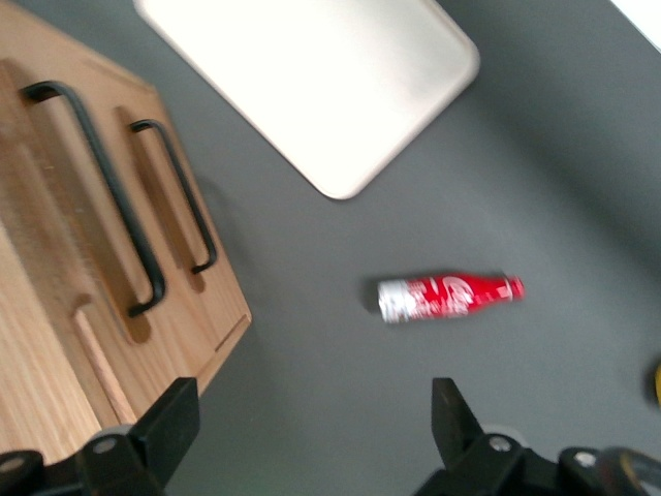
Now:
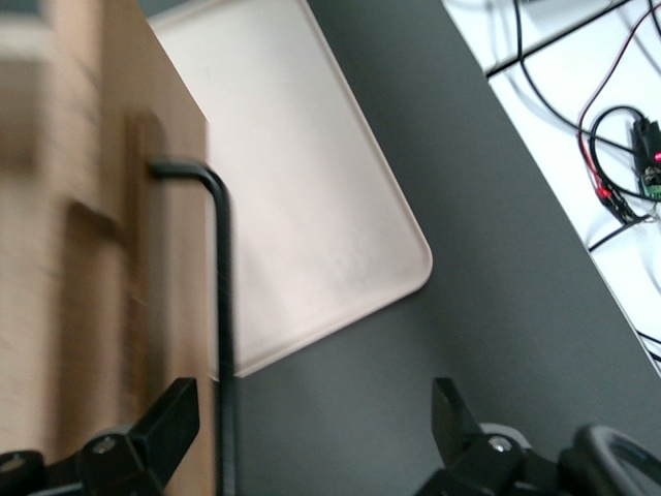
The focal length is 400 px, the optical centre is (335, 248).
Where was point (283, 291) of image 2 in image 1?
[361, 117]
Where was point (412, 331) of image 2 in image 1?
[471, 113]
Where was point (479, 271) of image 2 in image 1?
[514, 45]
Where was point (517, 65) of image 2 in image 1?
out of view
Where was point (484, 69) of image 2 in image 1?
out of view
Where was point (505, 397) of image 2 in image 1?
[558, 141]
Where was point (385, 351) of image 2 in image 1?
[454, 137]
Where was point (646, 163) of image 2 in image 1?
out of view
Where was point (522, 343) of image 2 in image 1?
[563, 94]
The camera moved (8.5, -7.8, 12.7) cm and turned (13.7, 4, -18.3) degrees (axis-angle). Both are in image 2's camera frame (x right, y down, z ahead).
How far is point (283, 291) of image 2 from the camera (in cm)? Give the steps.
In image 1: (361, 117)
Lens distortion: small
With the camera's turn undone = (361, 117) rotated by (-13.7, -4, 18.3) degrees = (356, 225)
Shift in x = 356 - 283 = 73 px
Pixels from centre = 356 - 335 = 21 px
Depth = (focal length * move right - pixels from centre * move ahead) / shift = (400 * 8.5 - 21 * 12.7) / 73 = (3400 - 266.7) / 73 = 3133.3 / 73 = 42.9 cm
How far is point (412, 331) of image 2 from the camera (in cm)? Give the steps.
In image 1: (471, 113)
Lens distortion: small
With the camera's turn undone = (471, 113) rotated by (-13.7, -4, 18.3) degrees = (455, 255)
Shift in y = 255 - 331 = -76 px
Pixels from centre = 255 - 248 = 7 px
Depth = (focal length * move down - pixels from centre * move ahead) / shift = (400 * (-7.8) - 7 * 12.7) / (-76) = (-3120 - 88.9) / (-76) = -3208.9 / (-76) = 42.2 cm
